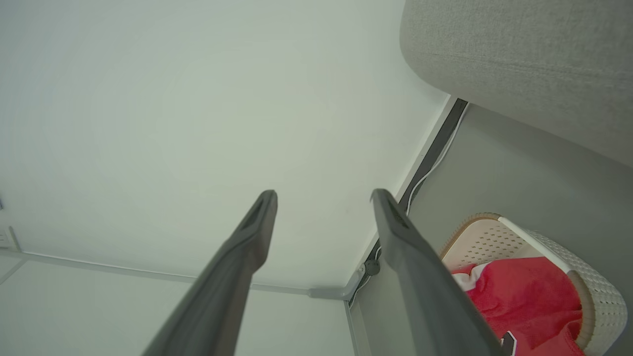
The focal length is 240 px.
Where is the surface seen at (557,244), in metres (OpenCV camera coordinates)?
(0.359, 0.098, 0.351)

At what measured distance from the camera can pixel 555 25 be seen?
152mm

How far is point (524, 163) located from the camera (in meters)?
0.45

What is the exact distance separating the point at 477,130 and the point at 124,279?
3.568 ft

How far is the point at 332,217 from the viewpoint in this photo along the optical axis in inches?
30.04

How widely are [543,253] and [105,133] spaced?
0.84 meters

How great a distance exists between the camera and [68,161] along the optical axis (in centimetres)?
59.4

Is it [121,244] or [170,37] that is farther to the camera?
[121,244]

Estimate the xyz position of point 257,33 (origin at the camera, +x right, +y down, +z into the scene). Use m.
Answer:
(-0.121, -0.297, 0.500)

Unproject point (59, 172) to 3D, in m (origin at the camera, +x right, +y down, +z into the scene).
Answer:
(-0.667, -0.014, 0.606)

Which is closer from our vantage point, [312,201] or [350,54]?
[350,54]

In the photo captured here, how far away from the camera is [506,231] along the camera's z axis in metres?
0.40

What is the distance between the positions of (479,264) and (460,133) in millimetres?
325

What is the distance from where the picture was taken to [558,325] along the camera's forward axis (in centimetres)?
28.8

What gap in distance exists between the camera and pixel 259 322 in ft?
2.49

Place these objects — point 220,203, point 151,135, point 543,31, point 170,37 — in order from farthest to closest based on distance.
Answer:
point 220,203
point 151,135
point 170,37
point 543,31

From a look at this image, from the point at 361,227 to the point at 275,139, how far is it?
400 mm

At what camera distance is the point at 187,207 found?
694 millimetres

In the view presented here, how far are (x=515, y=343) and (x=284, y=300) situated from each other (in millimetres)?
679

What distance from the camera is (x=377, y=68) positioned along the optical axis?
55.6 cm

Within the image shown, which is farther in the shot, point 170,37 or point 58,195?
point 58,195

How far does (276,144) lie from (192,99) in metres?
0.22

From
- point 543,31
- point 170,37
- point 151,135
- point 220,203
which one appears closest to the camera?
point 543,31
